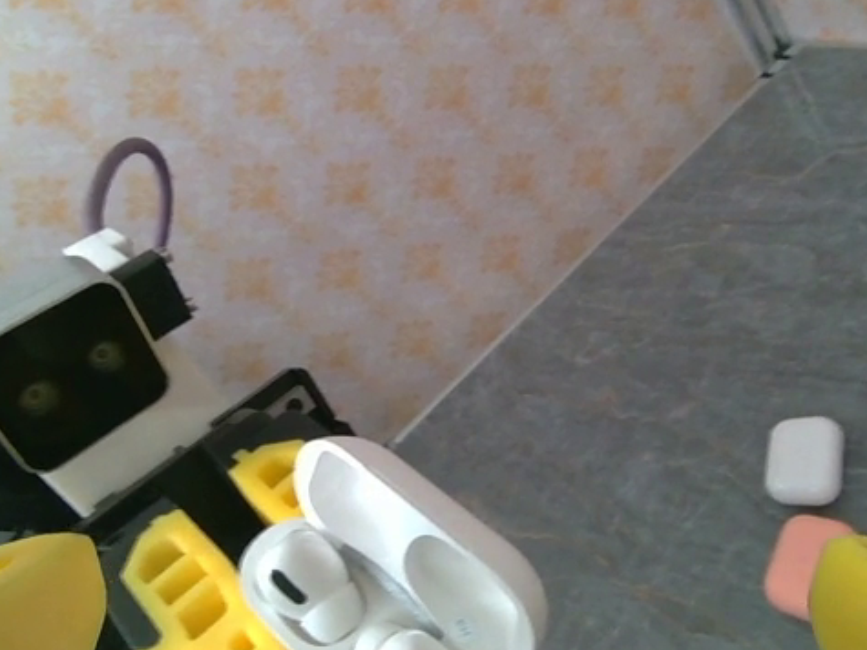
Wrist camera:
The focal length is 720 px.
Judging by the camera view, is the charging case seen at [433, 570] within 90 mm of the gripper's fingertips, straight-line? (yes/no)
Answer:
yes
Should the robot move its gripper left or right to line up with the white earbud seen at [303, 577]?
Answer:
left
